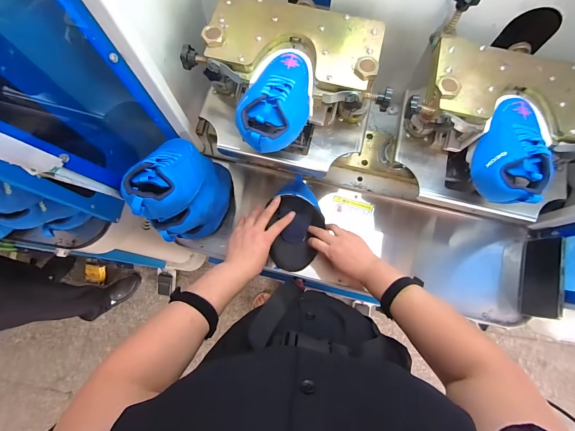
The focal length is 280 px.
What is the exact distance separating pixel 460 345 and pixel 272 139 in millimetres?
363

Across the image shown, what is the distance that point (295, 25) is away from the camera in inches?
18.55

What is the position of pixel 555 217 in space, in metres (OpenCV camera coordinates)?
(0.569, 0.005, 0.578)

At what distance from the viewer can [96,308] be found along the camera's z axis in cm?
119.4

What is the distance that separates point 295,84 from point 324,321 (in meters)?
0.353

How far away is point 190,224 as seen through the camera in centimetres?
49.8

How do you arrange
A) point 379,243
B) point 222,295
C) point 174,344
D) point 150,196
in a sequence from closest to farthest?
1. point 174,344
2. point 150,196
3. point 222,295
4. point 379,243

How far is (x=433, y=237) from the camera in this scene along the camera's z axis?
31.47 inches

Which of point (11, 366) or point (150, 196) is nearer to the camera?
point (150, 196)

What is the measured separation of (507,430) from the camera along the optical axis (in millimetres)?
221

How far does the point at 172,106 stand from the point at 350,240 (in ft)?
1.357

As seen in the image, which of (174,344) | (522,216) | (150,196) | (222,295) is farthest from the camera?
(522,216)

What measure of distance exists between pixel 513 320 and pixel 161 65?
0.845 m

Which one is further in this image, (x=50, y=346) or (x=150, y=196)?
(x=50, y=346)

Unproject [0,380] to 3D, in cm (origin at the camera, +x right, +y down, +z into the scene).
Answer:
(-135.1, 78.0, 130.5)

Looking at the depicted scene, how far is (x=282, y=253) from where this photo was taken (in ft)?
2.008

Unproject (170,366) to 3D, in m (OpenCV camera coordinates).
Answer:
(-0.144, 0.186, 0.336)

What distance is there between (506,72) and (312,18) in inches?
12.99

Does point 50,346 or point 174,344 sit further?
point 50,346

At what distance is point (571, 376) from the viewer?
1307 mm

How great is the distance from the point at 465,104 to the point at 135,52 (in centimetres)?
49.7

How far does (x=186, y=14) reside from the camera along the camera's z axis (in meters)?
0.524

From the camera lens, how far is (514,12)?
1.478 feet
